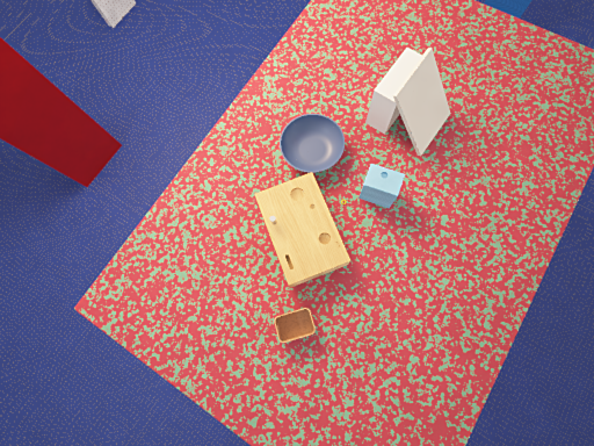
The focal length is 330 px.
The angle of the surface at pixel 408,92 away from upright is 38 deg.
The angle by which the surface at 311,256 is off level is 0 deg.
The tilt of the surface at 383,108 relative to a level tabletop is 90 deg.
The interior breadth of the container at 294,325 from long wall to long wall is 0.044 metres.
